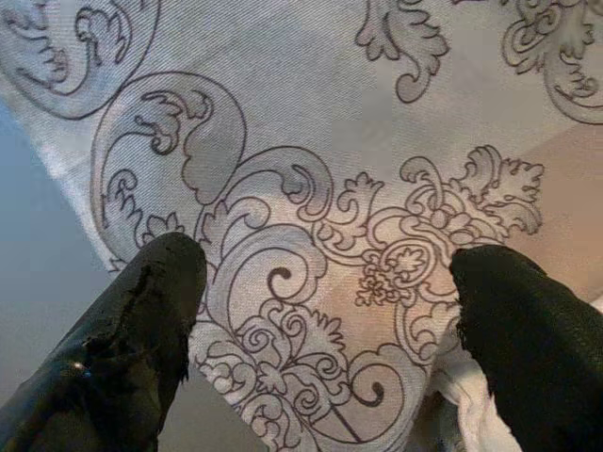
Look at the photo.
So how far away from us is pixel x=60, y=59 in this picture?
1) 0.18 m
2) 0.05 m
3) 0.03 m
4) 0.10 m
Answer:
1
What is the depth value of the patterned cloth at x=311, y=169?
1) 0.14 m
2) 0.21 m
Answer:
2
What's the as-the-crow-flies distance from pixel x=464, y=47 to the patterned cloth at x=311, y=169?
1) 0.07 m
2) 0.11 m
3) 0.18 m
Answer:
2
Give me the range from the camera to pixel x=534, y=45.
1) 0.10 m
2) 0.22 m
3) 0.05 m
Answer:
2
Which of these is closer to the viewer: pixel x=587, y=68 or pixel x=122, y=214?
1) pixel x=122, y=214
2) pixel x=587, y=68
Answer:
1
